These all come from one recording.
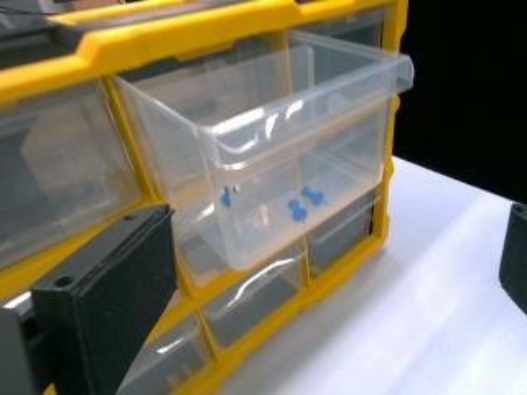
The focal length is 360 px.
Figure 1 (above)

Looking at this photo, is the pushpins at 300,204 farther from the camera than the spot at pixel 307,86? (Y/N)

N

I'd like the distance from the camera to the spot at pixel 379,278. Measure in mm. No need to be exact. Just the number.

421

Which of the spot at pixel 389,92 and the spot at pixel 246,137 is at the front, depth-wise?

spot at pixel 246,137

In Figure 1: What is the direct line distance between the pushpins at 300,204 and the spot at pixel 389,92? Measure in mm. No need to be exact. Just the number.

71

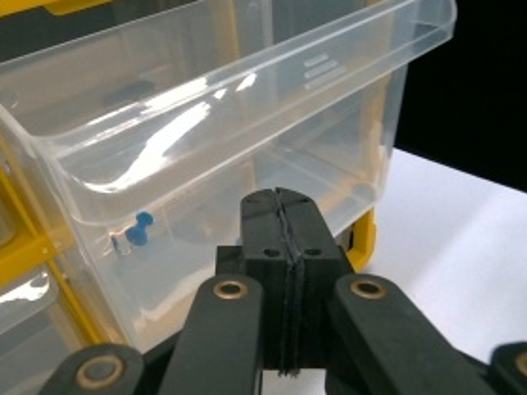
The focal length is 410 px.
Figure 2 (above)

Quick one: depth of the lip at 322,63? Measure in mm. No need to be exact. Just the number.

93

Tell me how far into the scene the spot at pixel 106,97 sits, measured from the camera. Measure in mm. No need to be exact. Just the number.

139

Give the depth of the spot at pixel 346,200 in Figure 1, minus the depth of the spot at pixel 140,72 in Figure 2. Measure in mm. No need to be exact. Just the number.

68

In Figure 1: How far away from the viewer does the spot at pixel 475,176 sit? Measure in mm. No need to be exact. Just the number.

1269

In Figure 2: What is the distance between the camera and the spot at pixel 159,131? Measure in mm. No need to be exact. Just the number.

72

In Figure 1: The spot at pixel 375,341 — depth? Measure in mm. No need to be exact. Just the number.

358

